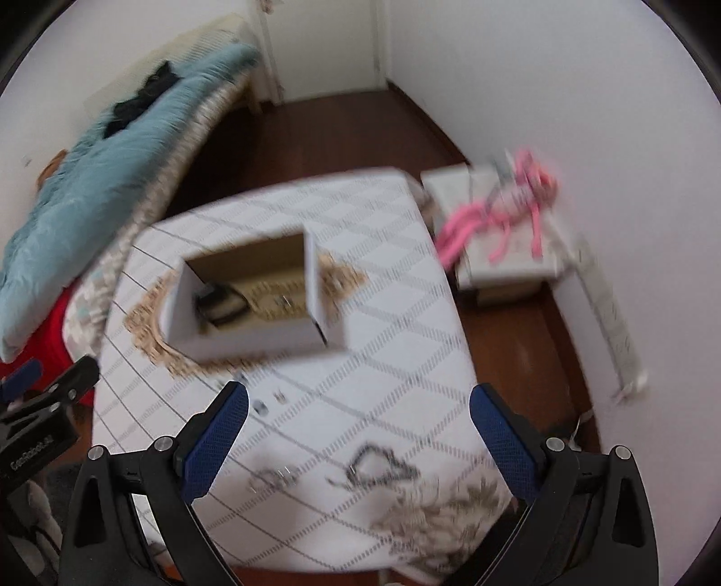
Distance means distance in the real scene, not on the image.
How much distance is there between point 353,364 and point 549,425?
0.704m

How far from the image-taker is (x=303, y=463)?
0.253m

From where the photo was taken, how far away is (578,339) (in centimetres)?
61.3

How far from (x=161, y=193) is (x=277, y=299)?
58.0 cm

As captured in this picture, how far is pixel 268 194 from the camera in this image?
0.456 m

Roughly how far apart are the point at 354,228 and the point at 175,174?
665mm

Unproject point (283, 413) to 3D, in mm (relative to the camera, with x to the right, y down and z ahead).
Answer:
(-81, 117, 280)

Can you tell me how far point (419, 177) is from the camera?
3.721 feet

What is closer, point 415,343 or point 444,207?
point 415,343

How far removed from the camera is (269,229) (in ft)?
1.351

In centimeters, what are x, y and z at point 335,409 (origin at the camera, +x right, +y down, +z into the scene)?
(-2.4, 10.9, 28.0)

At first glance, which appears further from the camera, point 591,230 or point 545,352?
point 545,352

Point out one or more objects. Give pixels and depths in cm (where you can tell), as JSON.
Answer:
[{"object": "pink plush toy", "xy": [509, 199], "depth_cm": 65.4}, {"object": "beaded bracelet", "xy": [275, 293]}, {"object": "black band", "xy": [221, 307]}, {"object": "open white cardboard box", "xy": [311, 275], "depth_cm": 27.3}]

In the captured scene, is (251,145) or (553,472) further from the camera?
(251,145)

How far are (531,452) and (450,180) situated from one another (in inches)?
34.81

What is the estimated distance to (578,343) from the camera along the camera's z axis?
0.615 m

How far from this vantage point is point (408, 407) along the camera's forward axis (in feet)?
0.903

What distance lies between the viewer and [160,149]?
0.538 metres
